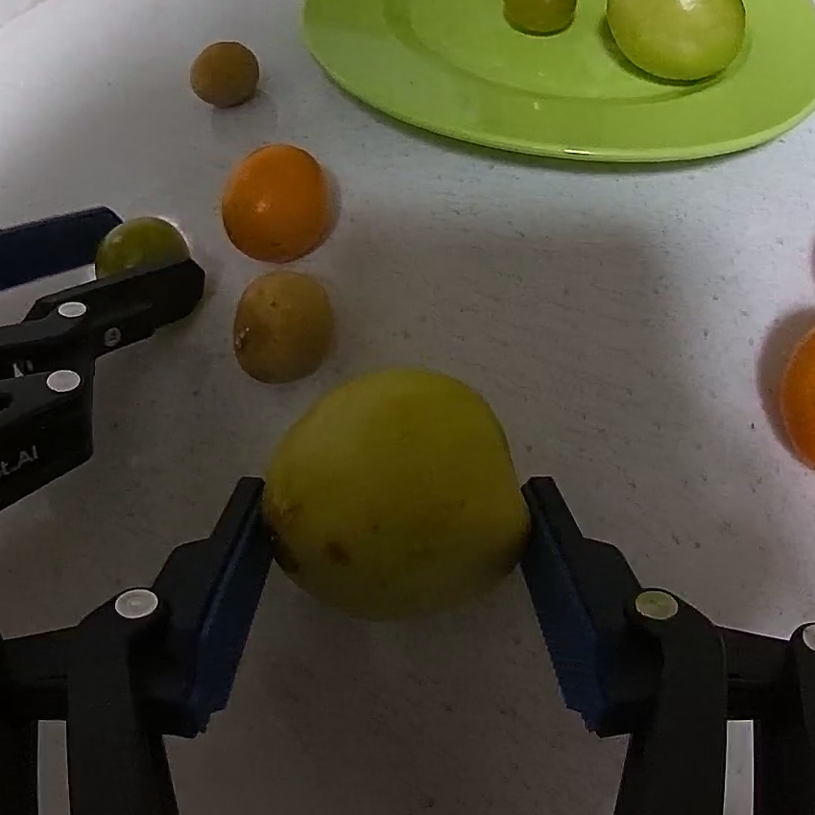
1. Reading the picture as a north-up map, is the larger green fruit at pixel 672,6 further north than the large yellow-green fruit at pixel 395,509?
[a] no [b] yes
[b] yes
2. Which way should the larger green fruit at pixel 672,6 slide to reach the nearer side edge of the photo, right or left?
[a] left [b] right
[b] right
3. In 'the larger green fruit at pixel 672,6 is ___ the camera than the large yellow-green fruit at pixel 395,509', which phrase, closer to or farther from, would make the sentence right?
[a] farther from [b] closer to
[a] farther from
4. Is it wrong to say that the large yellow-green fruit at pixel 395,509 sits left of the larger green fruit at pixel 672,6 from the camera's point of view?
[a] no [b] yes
[a] no
